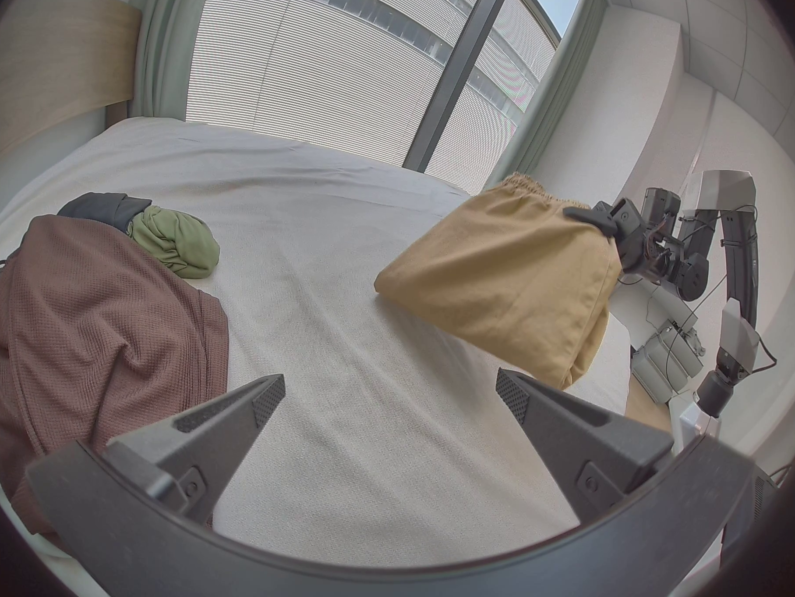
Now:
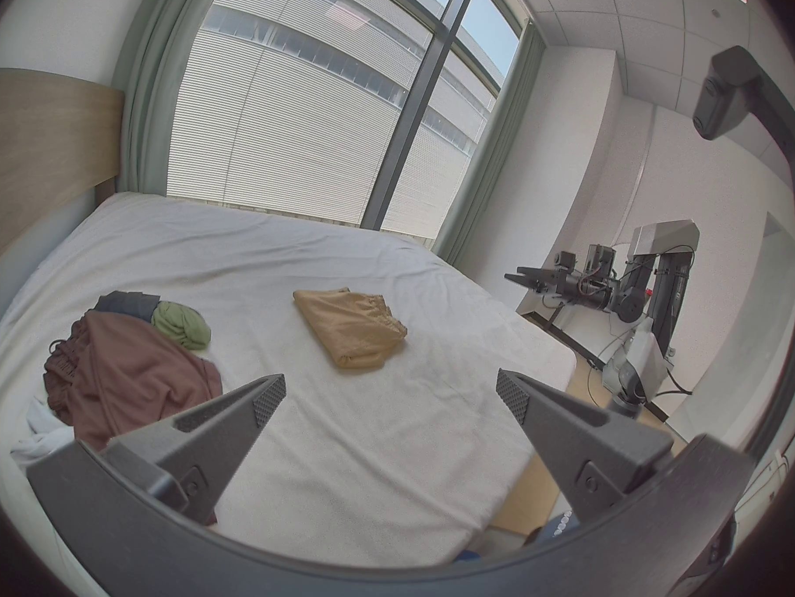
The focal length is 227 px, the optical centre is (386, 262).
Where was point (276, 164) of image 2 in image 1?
[312, 87]
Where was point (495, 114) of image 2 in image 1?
[553, 67]
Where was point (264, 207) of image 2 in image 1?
[297, 136]
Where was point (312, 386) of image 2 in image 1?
[379, 342]
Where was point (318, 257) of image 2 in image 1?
[365, 184]
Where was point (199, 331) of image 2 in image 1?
[199, 247]
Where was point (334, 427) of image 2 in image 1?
[419, 410]
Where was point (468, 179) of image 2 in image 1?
[523, 128]
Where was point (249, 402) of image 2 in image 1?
on the gripper
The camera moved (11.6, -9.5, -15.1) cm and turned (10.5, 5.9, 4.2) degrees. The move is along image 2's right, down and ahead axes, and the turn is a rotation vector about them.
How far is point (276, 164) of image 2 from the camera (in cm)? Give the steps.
Match in image 1: (312, 87)
Lens distortion: too large to triangulate
Estimated depth ~ 119.6 cm
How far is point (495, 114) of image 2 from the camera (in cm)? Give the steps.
Match in image 1: (553, 67)
Lens distortion: too large to triangulate
Estimated depth ~ 168.2 cm
